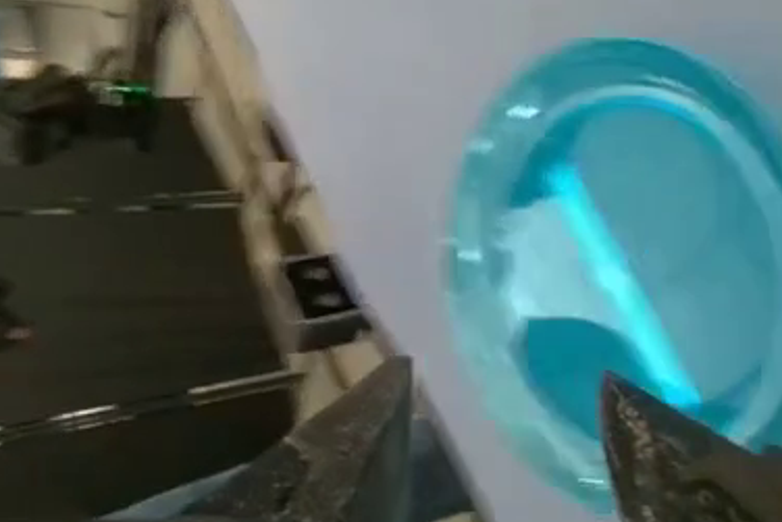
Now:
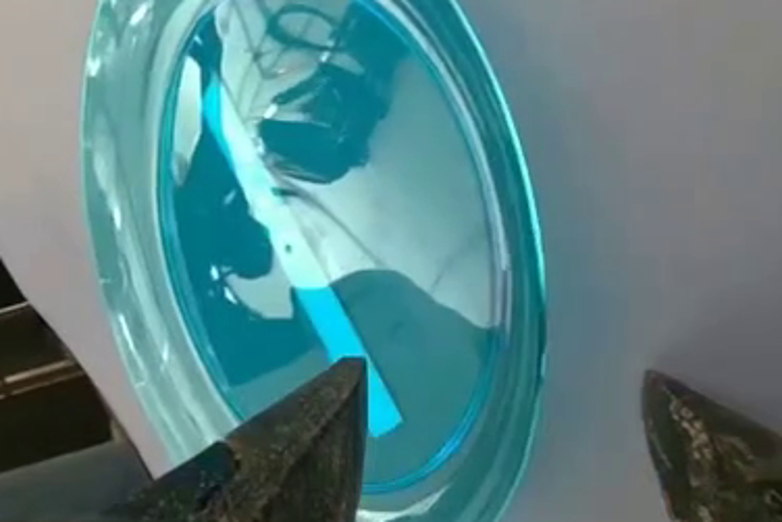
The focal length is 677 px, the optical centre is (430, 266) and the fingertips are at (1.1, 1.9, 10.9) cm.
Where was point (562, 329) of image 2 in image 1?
out of view
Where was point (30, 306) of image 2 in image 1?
[365, 311]
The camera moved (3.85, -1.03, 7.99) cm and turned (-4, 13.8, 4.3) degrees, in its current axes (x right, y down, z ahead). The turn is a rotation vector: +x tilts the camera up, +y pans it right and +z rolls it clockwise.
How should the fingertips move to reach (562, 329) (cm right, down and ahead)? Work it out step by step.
In image 1: out of view, so can't triangulate
Depth by eye ~ 11.6 cm
Right of the camera = (x - centre x) * depth / focal length = (562 - 430) * 11.6 / 677 = 2.3 cm
Down from the camera = (y - centre y) * depth / focal length = (329 - 266) * 11.6 / 677 = 1.1 cm
Offset = (right, down, depth) - fingertips = (2.3, 1.1, 11.6) - (1.1, 1.9, 10.9) = (1.2, -0.8, 0.7) cm
If I closed now, would that point be between the fingertips? maybe
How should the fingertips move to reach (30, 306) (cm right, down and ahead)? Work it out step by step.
In image 1: (365, 311)
Lens distortion: small
Corrected for the turn = (365, 311) rotated by (4, -13.8, -4.3) degrees = (196, 276)
Shift in x = 196 - 30 = 166 px
Pixels from centre = 196 - 430 = -234 px
Depth = (focal length * move right - pixels from centre * move ahead) / shift = (677 * 3.85 - (-234) * 7.99) / 166 = (2606.45 - (-1869.66)) / 166 = 4476.11 / 166 = 27.0 cm
Right of the camera = (x - centre x) * depth / focal length = (30 - 430) * 27.0 / 677 = -16.0 cm
Down from the camera = (y - centre y) * depth / focal length = (306 - 266) * 27.0 / 677 = 1.6 cm
Offset = (right, down, depth) - fingertips = (-16.0, 1.6, 27.0) - (1.1, 1.9, 10.9) = (-17.1, -0.3, 16.1) cm
If I closed now, would that point be between the fingertips? no
